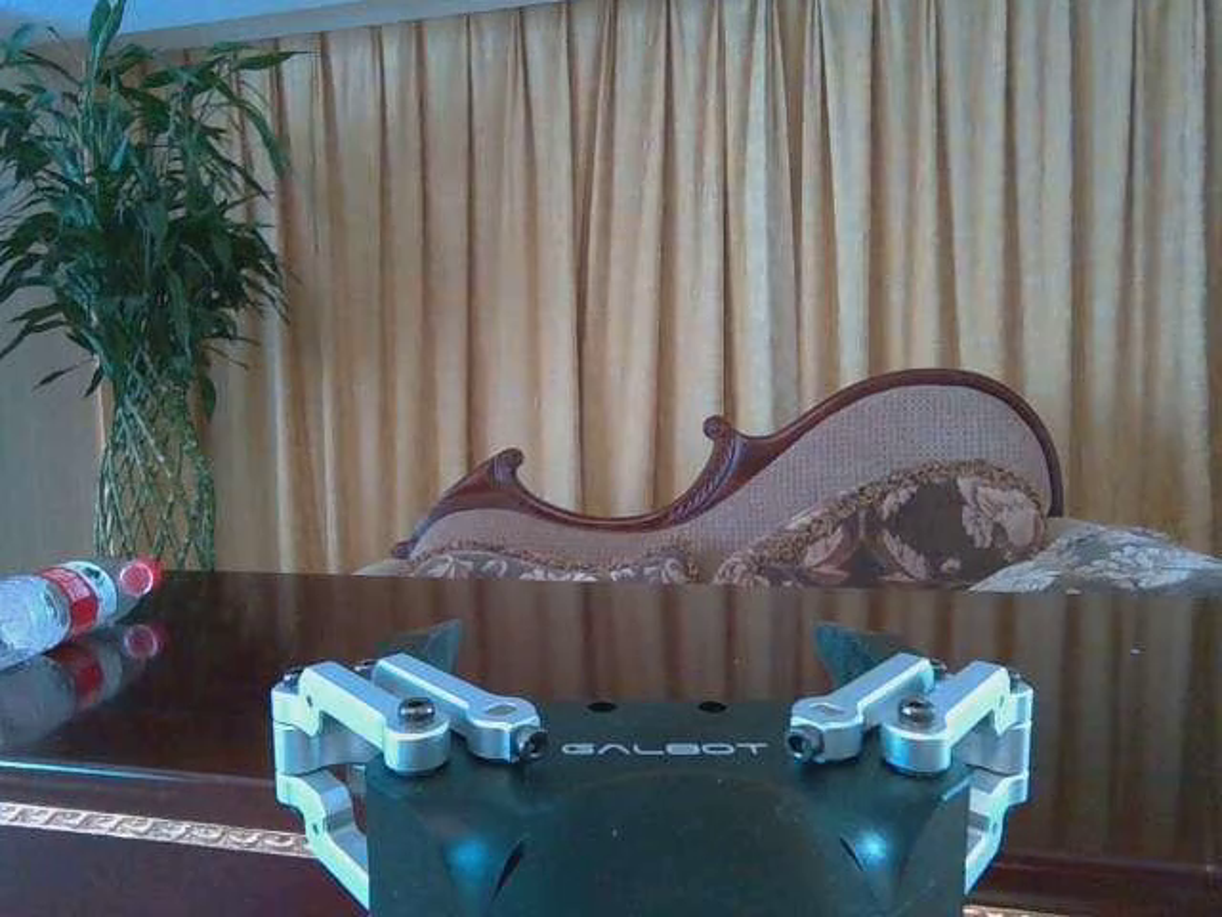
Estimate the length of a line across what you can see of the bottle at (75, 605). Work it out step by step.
Real span ≈ 5.6 cm
Opposite edges: (58, 565), (86, 630)
Apparent span = sqrt((86 - 58)^2 + (630 - 565)^2) = 71 px
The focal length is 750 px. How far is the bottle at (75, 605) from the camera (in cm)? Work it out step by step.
Depth = focal length * real span / apparent span = 750 * 5.6 / 71 = 59.2 cm
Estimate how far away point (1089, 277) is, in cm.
223.6
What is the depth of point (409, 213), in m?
2.603
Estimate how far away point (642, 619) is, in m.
0.633
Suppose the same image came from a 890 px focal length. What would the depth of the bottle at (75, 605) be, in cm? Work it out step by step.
Depth = focal length * real span / apparent span = 890 * 5.6 / 71 = 70.2 cm
